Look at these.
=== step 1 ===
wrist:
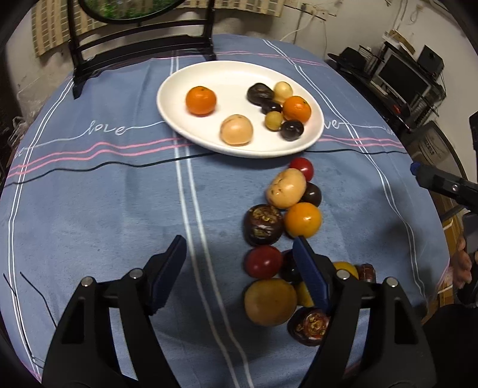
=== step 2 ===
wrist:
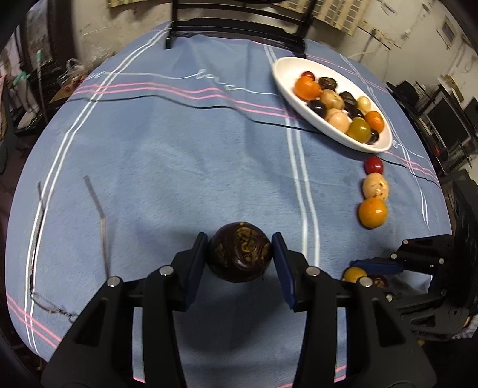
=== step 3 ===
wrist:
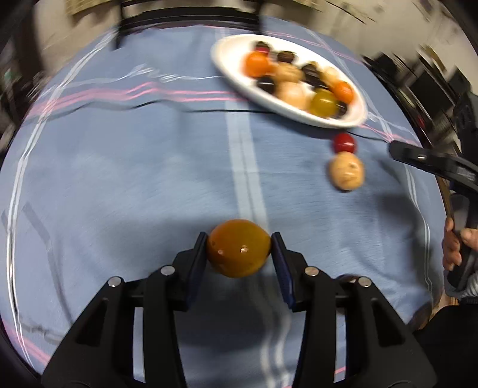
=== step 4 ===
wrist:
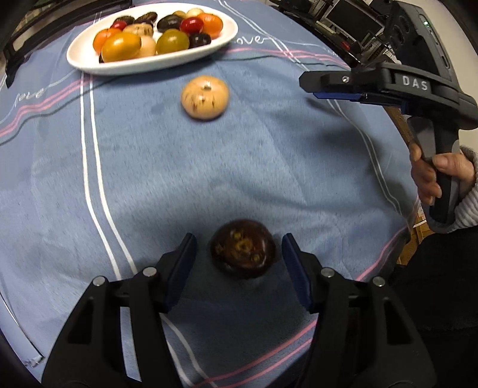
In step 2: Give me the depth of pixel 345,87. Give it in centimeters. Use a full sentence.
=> Seen from the camera, pixel 345,87 lies at a depth of 32 cm.
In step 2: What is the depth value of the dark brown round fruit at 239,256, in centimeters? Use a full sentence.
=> The dark brown round fruit at 239,256 has a depth from the camera of 10 cm.
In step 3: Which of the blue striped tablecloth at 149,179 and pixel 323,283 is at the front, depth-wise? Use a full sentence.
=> Between the blue striped tablecloth at 149,179 and pixel 323,283, the lens is nearest to pixel 323,283.
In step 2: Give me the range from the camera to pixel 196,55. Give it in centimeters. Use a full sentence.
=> The depth of pixel 196,55 is 29 cm.
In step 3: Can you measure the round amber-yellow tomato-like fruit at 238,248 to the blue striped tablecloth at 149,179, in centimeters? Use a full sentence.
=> The round amber-yellow tomato-like fruit at 238,248 and the blue striped tablecloth at 149,179 sit about 10 cm from each other.
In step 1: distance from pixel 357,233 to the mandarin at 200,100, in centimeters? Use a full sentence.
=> The distance from pixel 357,233 to the mandarin at 200,100 is 27 cm.
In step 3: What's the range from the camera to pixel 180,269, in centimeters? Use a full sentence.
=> Seen from the camera, pixel 180,269 lies at a depth of 8 cm.
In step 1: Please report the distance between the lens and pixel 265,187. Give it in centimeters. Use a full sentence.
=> Relative to the camera, pixel 265,187 sits at a depth of 21 cm.
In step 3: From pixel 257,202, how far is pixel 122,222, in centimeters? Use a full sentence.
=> The straight-line distance between pixel 257,202 and pixel 122,222 is 12 cm.
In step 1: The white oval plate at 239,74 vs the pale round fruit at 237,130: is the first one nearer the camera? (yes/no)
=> no
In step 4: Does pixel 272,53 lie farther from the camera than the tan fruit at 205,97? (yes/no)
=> yes
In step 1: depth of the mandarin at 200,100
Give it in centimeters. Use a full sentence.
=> The z-distance from the camera to the mandarin at 200,100 is 22 cm.
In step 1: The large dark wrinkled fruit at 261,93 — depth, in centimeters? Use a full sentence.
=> In camera coordinates, the large dark wrinkled fruit at 261,93 has a depth of 26 cm.
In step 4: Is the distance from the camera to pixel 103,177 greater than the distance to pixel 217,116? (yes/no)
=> no
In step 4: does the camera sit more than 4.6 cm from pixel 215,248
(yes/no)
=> yes
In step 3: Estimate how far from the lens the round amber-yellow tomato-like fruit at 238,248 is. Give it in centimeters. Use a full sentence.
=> Looking through the camera, the round amber-yellow tomato-like fruit at 238,248 is about 10 cm away.
